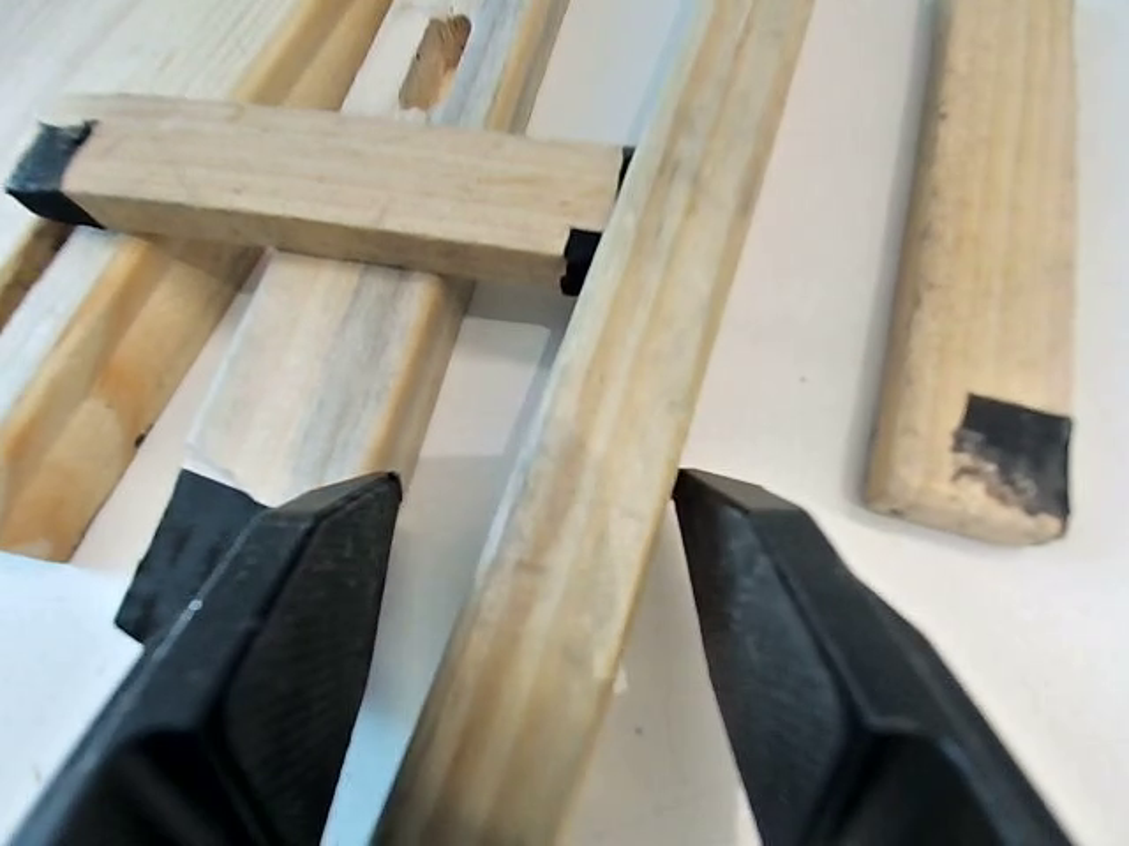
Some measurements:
Query: Looking at the picture, what's the actual width of the crossbar?
Result: About 30 millimeters.
Query: distance camera the crossbar
Result: Roughly 106 millimeters from the viewpoint.
Query: depth of the outer leg
Result: Somewhere near 86 millimeters.
